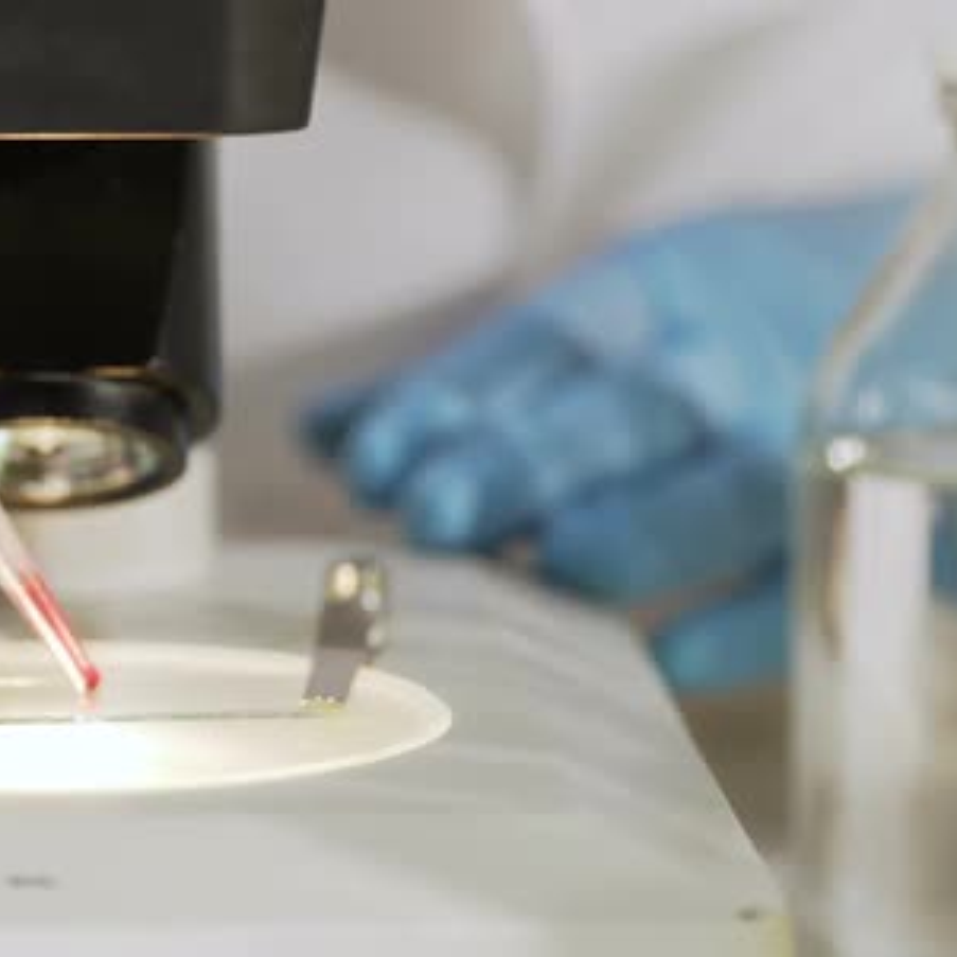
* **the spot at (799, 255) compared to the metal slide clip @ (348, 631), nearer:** The metal slide clip @ (348, 631).
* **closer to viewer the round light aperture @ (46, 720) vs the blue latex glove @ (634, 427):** The round light aperture.
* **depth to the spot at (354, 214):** 0.684 m.
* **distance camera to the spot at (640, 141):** 0.696 m.
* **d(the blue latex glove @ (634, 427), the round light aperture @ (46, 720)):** 0.179 m.
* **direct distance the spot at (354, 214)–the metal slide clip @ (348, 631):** 0.156 m.
